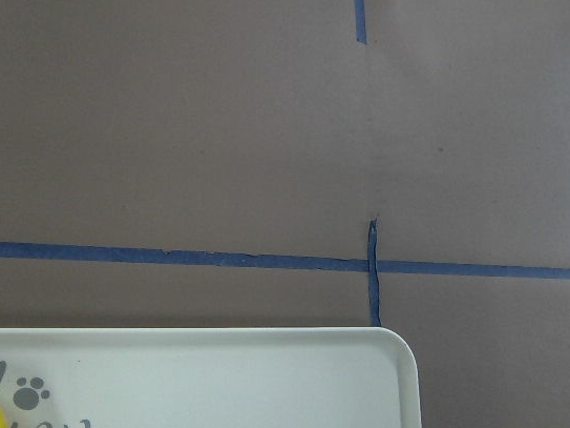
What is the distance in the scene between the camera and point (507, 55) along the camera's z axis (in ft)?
1.672

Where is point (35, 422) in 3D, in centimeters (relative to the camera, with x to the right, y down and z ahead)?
(-14.9, 12.4, 29.3)

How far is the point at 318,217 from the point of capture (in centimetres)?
39.1

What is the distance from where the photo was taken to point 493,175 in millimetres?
465

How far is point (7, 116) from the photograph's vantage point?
326mm

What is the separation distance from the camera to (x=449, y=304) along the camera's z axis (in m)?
0.416

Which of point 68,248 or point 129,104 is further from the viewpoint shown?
point 129,104

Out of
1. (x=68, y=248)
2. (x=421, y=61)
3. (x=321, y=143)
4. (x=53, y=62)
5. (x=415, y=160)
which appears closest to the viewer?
(x=68, y=248)

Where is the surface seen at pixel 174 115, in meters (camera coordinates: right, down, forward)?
(-0.083, -0.075, 0.368)

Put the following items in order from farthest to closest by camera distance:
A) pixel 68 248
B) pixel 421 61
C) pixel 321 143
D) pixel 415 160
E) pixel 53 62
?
pixel 421 61 > pixel 415 160 > pixel 321 143 > pixel 53 62 > pixel 68 248

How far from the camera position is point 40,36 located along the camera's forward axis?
34.6 cm

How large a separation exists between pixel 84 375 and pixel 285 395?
0.135 m

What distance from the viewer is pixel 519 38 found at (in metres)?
0.522

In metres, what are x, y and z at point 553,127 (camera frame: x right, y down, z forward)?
(0.281, -0.090, 0.510)

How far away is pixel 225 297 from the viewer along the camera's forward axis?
35.0 centimetres

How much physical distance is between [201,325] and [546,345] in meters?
0.313

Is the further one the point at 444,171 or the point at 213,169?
the point at 444,171

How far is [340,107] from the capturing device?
0.421 meters

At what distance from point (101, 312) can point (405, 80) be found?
1.076 ft

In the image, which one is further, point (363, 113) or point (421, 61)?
point (421, 61)

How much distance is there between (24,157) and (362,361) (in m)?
0.281

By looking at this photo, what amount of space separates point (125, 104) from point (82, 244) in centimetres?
10.7

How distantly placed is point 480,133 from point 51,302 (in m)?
0.397
